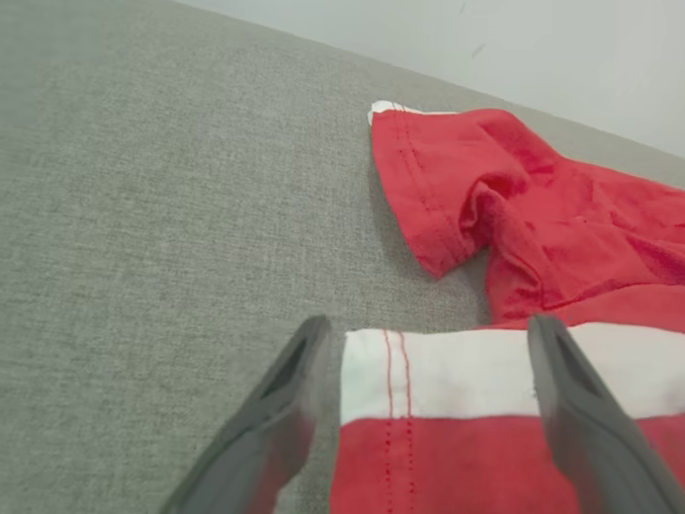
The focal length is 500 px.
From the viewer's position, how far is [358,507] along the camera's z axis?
10.8 centimetres

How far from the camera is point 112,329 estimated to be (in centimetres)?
15.7

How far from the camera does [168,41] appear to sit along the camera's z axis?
311 millimetres

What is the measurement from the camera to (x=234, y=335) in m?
0.164

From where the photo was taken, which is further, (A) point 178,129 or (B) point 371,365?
(A) point 178,129

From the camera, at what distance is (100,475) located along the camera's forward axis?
0.422 ft

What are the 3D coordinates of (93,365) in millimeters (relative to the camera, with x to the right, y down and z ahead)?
(-70, 31, 148)

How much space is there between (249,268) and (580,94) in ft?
1.941

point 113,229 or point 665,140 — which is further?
point 665,140

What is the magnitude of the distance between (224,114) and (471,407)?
19.2cm

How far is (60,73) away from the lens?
0.820 ft

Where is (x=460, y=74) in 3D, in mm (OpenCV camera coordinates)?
(144, -219, 604)

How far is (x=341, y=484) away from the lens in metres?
0.111

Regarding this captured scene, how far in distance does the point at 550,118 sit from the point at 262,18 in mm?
330

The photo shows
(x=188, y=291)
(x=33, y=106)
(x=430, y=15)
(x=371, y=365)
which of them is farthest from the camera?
(x=430, y=15)

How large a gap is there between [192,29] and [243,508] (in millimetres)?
330

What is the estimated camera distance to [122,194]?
197mm

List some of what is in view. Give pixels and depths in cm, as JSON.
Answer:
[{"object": "garment", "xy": [586, 264], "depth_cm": 18.9}]
